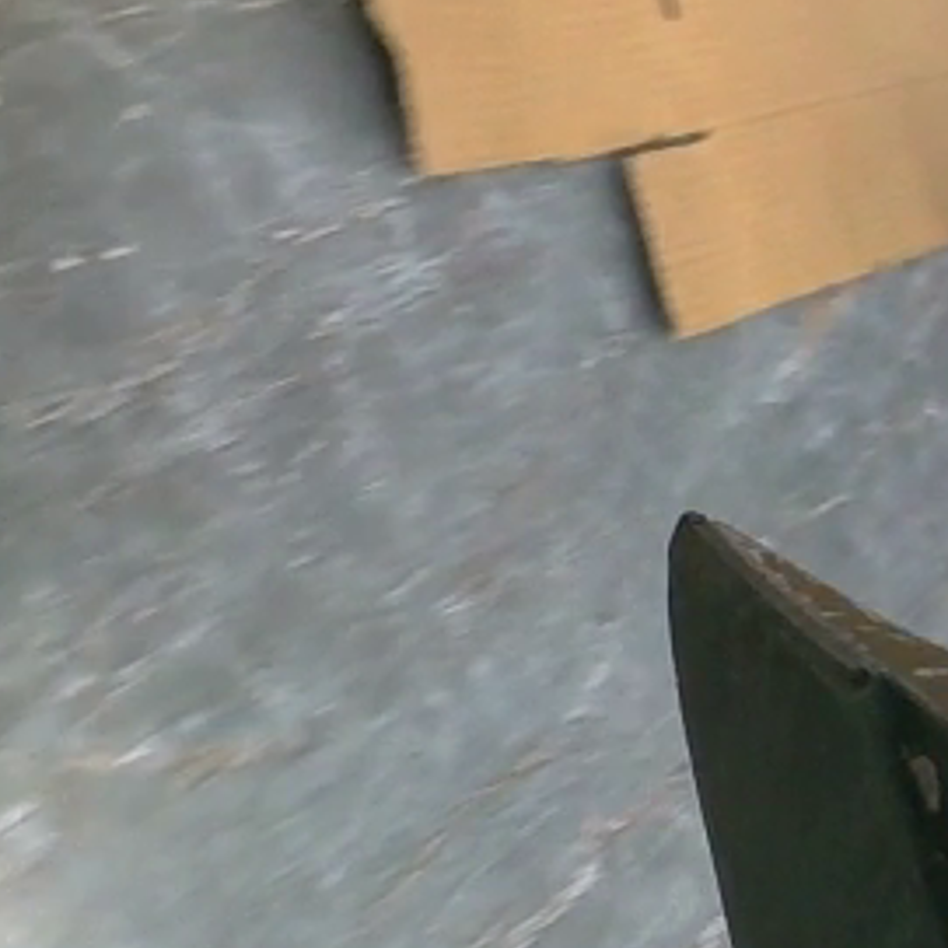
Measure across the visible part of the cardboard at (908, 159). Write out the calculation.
True span ≈ 4.8 cm
Edges: (887, 92), (937, 248)
Span in the image = √((937 − 887)² + (248 − 92)²) = 164 px
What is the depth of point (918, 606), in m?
0.376
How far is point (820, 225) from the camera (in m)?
0.372
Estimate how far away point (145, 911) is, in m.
0.252
